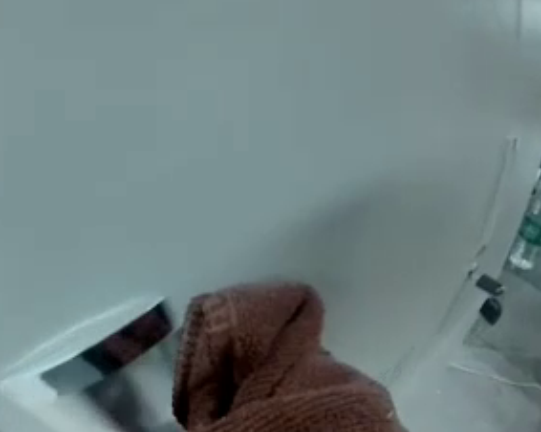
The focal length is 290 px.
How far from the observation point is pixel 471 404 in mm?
675

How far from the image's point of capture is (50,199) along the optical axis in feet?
0.205

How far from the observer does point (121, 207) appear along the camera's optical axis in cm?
7.4

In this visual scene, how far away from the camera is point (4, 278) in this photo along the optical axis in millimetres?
58

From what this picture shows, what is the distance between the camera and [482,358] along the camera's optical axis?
82.7 cm

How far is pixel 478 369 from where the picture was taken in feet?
2.572

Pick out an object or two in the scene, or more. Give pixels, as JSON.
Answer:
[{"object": "water bottle", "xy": [538, 218]}, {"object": "pale door", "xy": [86, 65]}]

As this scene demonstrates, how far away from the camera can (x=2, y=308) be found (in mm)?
58

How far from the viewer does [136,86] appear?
0.227 feet

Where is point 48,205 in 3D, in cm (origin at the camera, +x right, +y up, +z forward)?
(-5.6, 0.6, 6.2)
